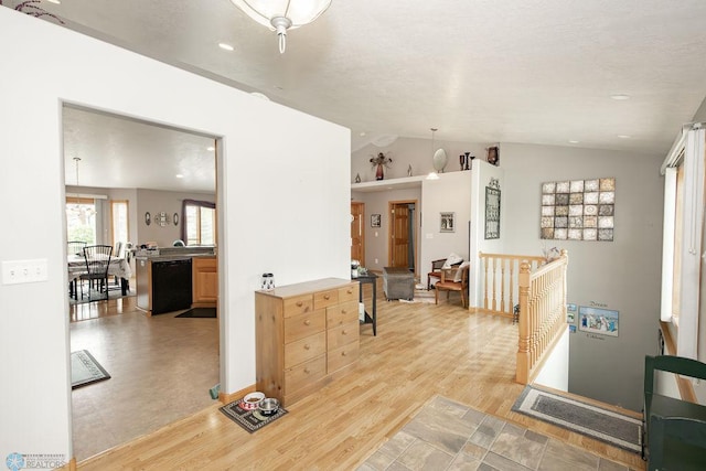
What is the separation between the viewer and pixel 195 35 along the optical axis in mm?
2846

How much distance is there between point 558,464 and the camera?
1.96m

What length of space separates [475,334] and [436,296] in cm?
160

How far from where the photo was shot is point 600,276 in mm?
5426

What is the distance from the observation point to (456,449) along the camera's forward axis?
210 centimetres

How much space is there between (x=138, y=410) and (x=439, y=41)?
3539 millimetres

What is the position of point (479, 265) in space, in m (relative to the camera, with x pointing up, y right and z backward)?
(-0.49, 2.06, -5.44)

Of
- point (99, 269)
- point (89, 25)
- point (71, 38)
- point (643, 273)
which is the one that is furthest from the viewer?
point (99, 269)

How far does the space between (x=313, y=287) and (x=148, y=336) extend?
2.53m

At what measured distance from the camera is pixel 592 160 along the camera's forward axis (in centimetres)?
546

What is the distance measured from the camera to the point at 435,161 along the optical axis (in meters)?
7.25

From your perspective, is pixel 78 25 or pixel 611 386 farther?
pixel 611 386

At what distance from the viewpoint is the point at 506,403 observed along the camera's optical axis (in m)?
2.63

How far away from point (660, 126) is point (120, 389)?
5935 mm

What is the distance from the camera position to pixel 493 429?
2.29 metres

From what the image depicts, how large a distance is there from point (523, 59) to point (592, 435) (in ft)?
8.94

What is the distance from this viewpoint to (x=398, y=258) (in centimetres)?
943

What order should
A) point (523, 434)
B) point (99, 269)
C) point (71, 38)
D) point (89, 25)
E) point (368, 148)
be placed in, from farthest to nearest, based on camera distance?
point (368, 148)
point (99, 269)
point (89, 25)
point (523, 434)
point (71, 38)

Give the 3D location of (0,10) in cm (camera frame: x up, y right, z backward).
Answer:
(109, -171, -162)

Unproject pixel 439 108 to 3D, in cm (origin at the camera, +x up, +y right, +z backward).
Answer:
(167, 114, -439)

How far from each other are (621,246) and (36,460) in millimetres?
6940

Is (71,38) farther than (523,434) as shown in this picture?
No

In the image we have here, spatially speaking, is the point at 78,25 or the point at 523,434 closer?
the point at 523,434
